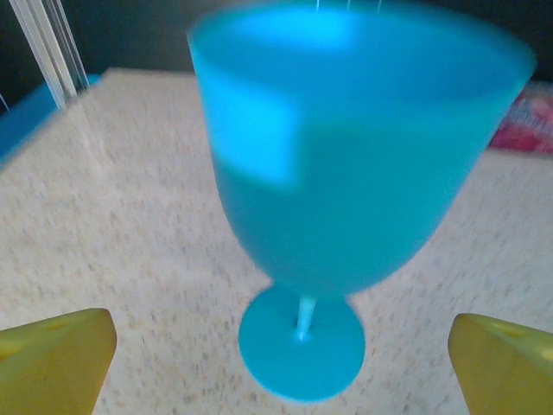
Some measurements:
<question>Compare the depth of the spot at (514, 252) and the upright turquoise plastic goblet seen at (346, 173); which is closer to the camera?</question>
<answer>The upright turquoise plastic goblet seen at (346, 173).</answer>
<question>What distance is the spot at (444, 349) from the camera at? Report lengths in meters.</question>
<answer>0.198 m.</answer>
<question>Could you tell me how far apart the spot at (120, 79) and the upright turquoise plastic goblet seen at (346, 173) really are? Report lengths in meters.</question>
<answer>0.480 m.</answer>
<question>Is the separation between the spot at (67, 222) and the camera under 0.7 m? Reply YES or NO.</question>
<answer>YES.</answer>
